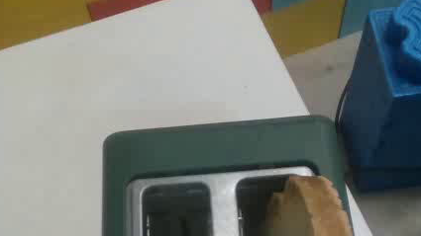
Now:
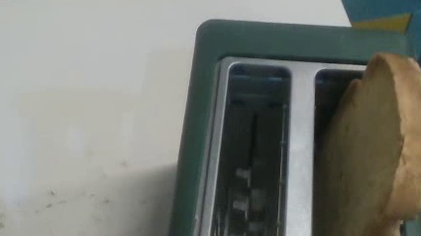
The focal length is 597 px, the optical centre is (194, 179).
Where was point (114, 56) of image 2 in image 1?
[35, 131]
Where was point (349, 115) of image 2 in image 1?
[277, 229]
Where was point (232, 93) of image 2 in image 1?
[150, 210]
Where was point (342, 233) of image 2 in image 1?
out of view
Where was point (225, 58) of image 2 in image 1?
[135, 182]
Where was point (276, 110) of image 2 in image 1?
[204, 212]
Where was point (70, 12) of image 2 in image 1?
out of view
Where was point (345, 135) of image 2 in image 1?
out of view
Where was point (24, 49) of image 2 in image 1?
out of view
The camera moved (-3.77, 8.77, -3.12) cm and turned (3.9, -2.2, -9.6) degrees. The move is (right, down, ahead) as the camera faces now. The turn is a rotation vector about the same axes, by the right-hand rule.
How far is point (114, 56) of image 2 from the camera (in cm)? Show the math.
In image 1: (35, 131)
Lens distortion: small
With the camera's turn undone = (35, 131) rotated by (-3.9, 2.2, 9.6) degrees = (67, 148)
Disparity in y = 148 - 56 = 92 px
Pixels from centre = 148 - 179 = -31 px
Depth = (focal length × move down - pixels from centre × move ahead) / disparity = (597 × 8.77 - (-31) × (-3.12)) / 92 = (5235.69 - 96.72) / 92 = 5138.97 / 92 = 55.9 cm
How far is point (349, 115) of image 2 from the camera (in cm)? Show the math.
In image 1: (277, 229)
Lens distortion: small
With the camera's turn undone = (277, 229) rotated by (-3.9, 2.2, 9.6) degrees = (288, 286)
Disparity in y = 286 - 115 = 171 px
Pixels from centre = 286 - 179 = 107 px
Depth = (focal length × move down - pixels from centre × move ahead) / disparity = (597 × 8.77 - 107 × (-3.12)) / 171 = (5235.69 - (-333.84)) / 171 = 5569.53 / 171 = 32.6 cm
